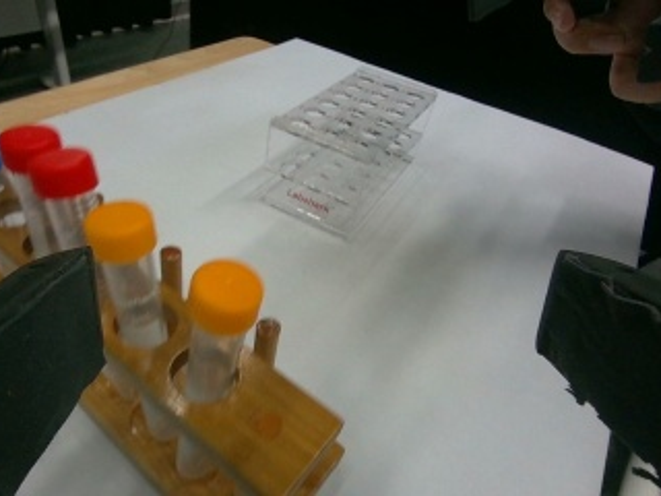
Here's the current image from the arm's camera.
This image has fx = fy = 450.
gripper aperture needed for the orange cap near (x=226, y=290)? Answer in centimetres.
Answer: 2.0 cm.
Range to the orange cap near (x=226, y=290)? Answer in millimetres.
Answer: 124 mm.
